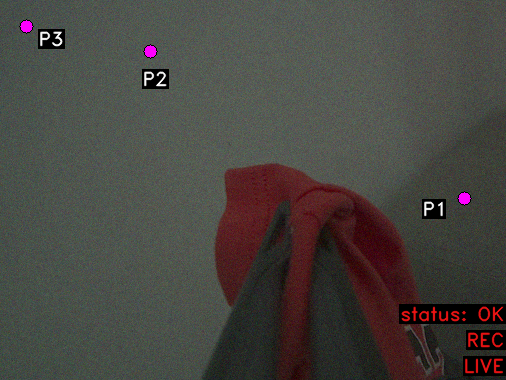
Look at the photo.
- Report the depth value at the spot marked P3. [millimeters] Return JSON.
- {"value_mm": 417}
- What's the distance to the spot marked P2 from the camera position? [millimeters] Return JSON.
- {"value_mm": 490}
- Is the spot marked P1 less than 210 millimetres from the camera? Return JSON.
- {"value": false}
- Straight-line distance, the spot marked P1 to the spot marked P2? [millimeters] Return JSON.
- {"value_mm": 653}
